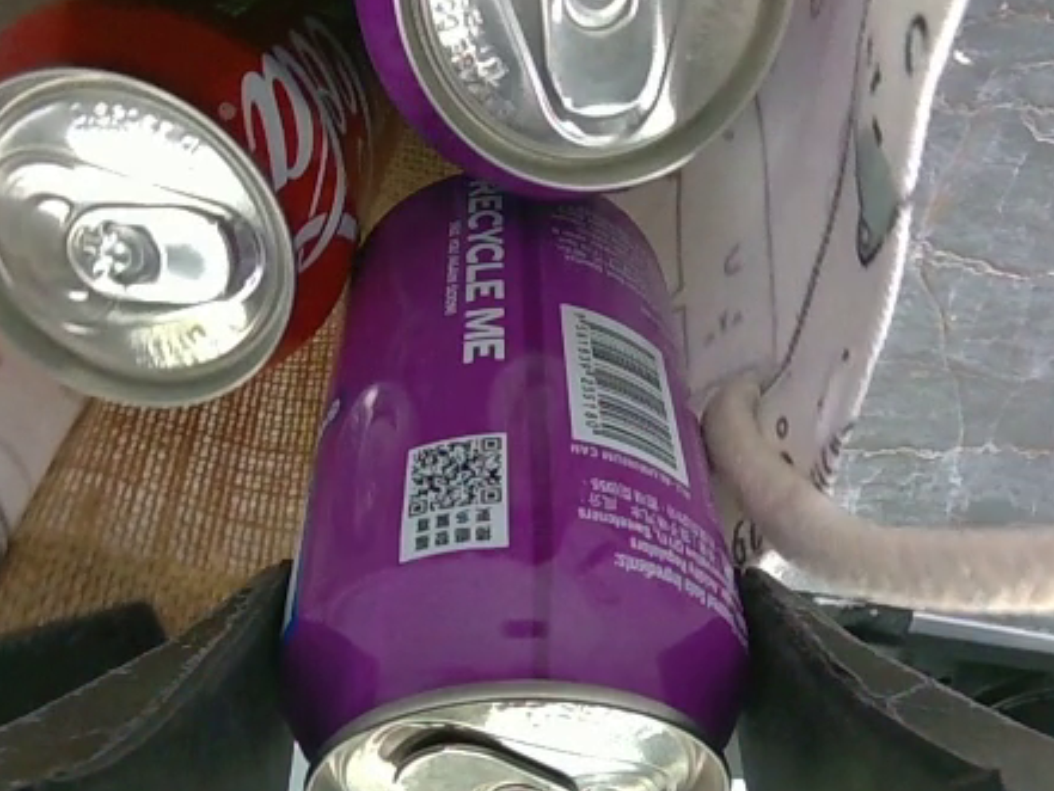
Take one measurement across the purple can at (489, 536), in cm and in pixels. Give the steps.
Physical span ~ 5.6 cm
Opposite edges: (310, 511), (731, 570)
Span in the image = sqrt((731 - 310)**2 + (570 - 511)**2) = 425 px
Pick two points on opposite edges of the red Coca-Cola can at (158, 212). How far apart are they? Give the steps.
Physical span ~ 6.1 cm
Opposite edges: (139, 402), (180, 0)
Span in the image = sqrt((180 - 139)**2 + (402 - 0)**2) = 404 px
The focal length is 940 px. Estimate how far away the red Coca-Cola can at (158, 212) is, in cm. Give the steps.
Depth = focal length * physical span / span in the image = 940 * 6.1 / 404 = 14.2 cm
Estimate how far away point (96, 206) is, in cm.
13.4
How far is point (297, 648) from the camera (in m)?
0.115
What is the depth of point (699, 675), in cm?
11.0
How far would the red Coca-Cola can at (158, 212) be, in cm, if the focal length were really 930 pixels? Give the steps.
Depth = focal length * physical span / span in the image = 930 * 6.1 / 404 = 14.0 cm
